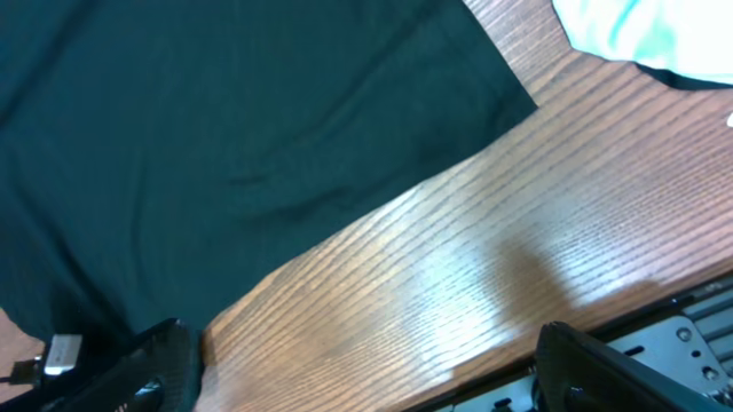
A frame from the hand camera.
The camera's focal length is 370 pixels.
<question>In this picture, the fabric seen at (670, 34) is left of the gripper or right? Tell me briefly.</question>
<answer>Right, judging by the image.</answer>
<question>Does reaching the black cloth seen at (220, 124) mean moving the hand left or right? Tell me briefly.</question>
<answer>It's left for the black cloth seen at (220, 124).</answer>
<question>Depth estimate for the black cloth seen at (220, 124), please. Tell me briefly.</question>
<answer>33.8 cm or so.</answer>
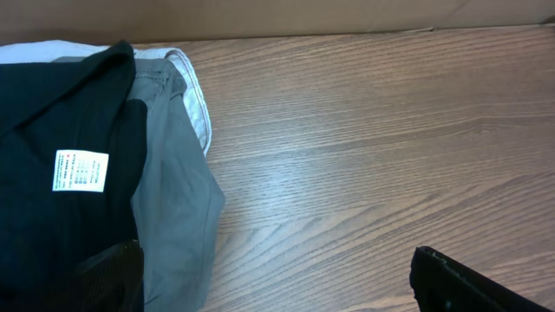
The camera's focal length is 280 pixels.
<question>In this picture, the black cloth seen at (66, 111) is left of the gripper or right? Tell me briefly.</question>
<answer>Left, judging by the image.</answer>
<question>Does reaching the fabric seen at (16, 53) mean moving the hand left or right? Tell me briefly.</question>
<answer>It's left for the fabric seen at (16, 53).</answer>
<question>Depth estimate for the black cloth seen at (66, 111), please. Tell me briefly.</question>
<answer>19.9 cm or so.</answer>
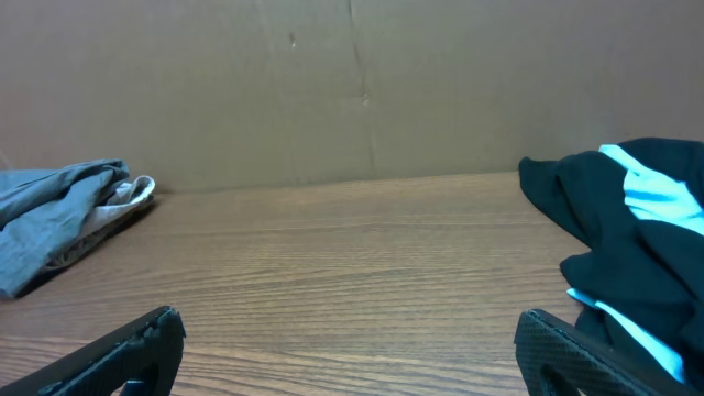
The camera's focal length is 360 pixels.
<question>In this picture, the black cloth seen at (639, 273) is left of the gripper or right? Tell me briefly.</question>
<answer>Right, judging by the image.</answer>
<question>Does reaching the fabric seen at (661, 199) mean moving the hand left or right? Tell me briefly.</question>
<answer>It's right for the fabric seen at (661, 199).</answer>
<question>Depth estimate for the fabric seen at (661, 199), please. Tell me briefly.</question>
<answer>38.5 cm or so.</answer>
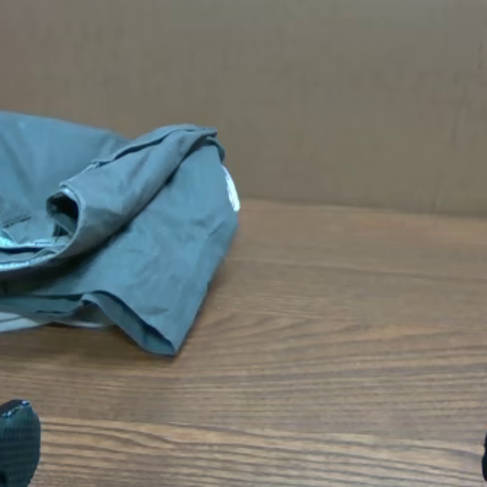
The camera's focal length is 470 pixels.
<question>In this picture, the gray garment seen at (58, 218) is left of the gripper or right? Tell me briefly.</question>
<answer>Left, judging by the image.</answer>
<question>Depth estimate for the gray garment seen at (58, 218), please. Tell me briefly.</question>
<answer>30.6 cm or so.</answer>
